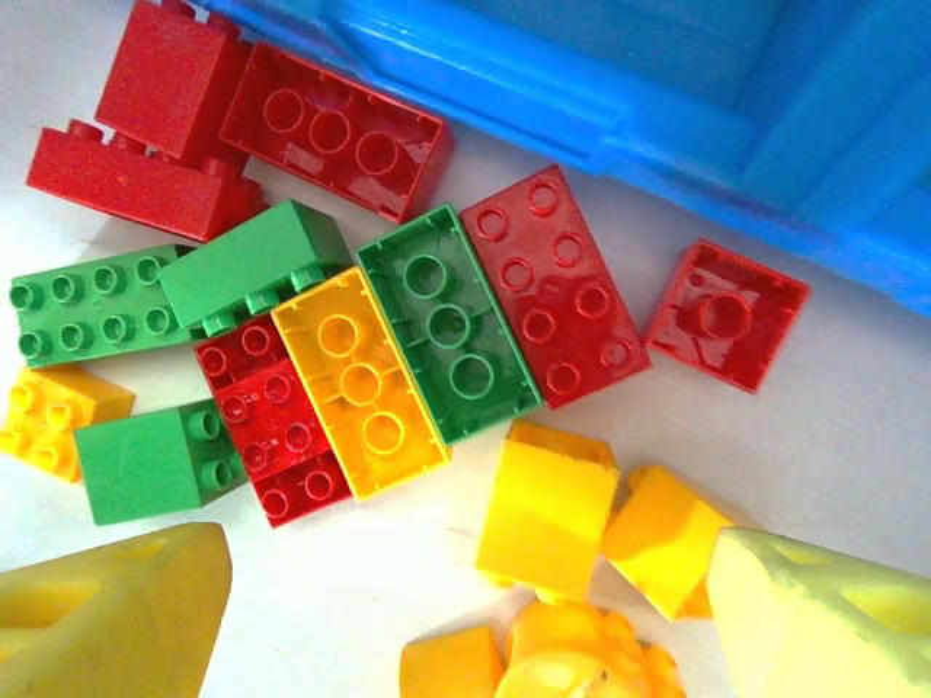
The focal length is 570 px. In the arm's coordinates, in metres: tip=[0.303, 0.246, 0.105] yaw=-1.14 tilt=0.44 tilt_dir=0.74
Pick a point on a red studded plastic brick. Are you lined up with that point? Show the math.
Red studded plastic brick: pixel (573, 327)
Spot straight below the gripper: (502, 463)
Error right in the picture ~ 0.019 m
Error up in the picture ~ 0.037 m
Picture right, in the arm's axes = (cos(yaw), sin(yaw)) = (cos(-1.14), sin(-1.14)) = (0.418, -0.909)
Picture up, in the arm's axes = (-sin(yaw), cos(yaw)) = (0.909, 0.418)
Move = error right * picture right + error up * picture up = 0.019 * (0.418, -0.909) + 0.037 * (0.909, 0.418) = (0.042, -0.002) m
Goal = tip + move = (0.303, 0.246) + (0.042, -0.002) = (0.345, 0.244) m
Distance to move = sqrt(0.042**2 + (-0.002)**2) = 0.042 m
Lined up (within 0.02 m)? 0.042 >= 0.02, so no
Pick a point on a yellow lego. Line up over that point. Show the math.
Yellow lego: pixel (351, 367)
Spot straight below the gripper: (502, 463)
Error right in the picture ~ -0.046 m
Error up in the picture ~ 0.025 m
Picture right, in the arm's axes = (cos(yaw), sin(yaw)) = (cos(-1.14), sin(-1.14)) = (0.418, -0.909)
Picture up, in the arm's axes = (-sin(yaw), cos(yaw)) = (0.909, 0.418)
Move = error right * picture right + error up * picture up = -0.046 * (0.418, -0.909) + 0.025 * (0.909, 0.418) = (0.003, 0.052) m
Goal = tip + move = (0.303, 0.246) + (0.003, 0.052) = (0.306, 0.298) m
Distance to move = sqrt(0.003**2 + 0.052**2) = 0.052 m
Lined up to begin with (within 0.02 m)? 0.052 >= 0.02, so no
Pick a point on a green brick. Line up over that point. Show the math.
Green brick: pixel (454, 338)
Spot straight below the gripper: (502, 463)
Error right in the picture ~ -0.015 m
Error up in the picture ~ 0.034 m
Picture right, in the arm's axes = (cos(yaw), sin(yaw)) = (cos(-1.14), sin(-1.14)) = (0.418, -0.909)
Picture up, in the arm's axes = (-sin(yaw), cos(yaw)) = (0.909, 0.418)
Move = error right * picture right + error up * picture up = -0.015 * (0.418, -0.909) + 0.034 * (0.909, 0.418) = (0.025, 0.028) m
Goal = tip + move = (0.303, 0.246) + (0.025, 0.028) = (0.328, 0.274) m
Distance to move = sqrt(0.025**2 + 0.028**2) = 0.038 m
Lined up to begin with (within 0.02 m)? 0.038 >= 0.02, so no
